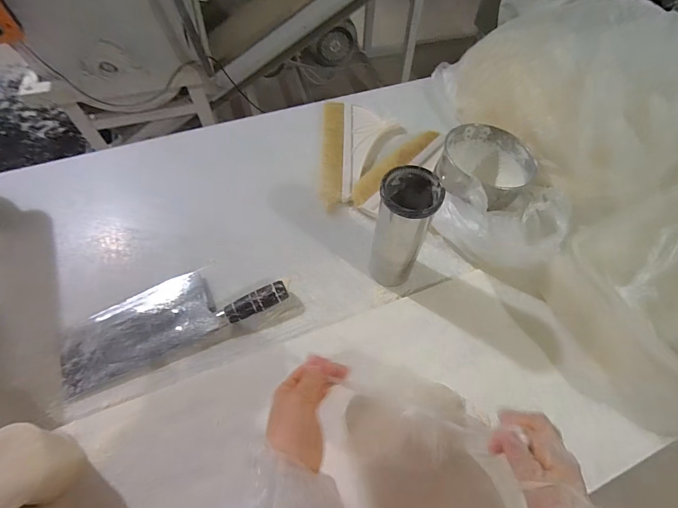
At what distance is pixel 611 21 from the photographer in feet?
2.140

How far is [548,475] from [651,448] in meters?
0.285

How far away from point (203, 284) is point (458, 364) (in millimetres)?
399

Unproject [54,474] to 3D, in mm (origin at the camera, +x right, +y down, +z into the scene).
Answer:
(-282, 219, 371)

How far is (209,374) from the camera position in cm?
48.4

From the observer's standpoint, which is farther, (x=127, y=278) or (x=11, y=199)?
(x=11, y=199)

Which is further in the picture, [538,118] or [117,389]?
[538,118]

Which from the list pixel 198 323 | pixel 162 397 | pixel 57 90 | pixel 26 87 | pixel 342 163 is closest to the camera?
pixel 162 397

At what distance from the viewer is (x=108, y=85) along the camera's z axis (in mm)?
1128

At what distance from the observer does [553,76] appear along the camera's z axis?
57.1 cm

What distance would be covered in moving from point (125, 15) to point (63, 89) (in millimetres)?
331

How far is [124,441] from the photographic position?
44.8 centimetres

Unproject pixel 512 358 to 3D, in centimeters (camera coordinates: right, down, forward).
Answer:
(25.1, 15.0, 49.6)

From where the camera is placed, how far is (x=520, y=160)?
614mm

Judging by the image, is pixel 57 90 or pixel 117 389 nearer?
pixel 117 389

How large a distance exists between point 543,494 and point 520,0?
1570 mm

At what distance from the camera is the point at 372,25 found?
1.896 meters

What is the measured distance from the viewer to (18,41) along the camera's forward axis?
951 mm

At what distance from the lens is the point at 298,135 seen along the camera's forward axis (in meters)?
0.694

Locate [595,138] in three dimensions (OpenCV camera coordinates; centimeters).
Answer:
(42.8, -19.3, 55.8)

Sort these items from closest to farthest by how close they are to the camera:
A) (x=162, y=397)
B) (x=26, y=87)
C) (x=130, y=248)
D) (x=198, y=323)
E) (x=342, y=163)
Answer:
1. (x=162, y=397)
2. (x=198, y=323)
3. (x=130, y=248)
4. (x=342, y=163)
5. (x=26, y=87)

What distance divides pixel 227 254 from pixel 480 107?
57.3cm

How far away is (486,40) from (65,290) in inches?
35.97
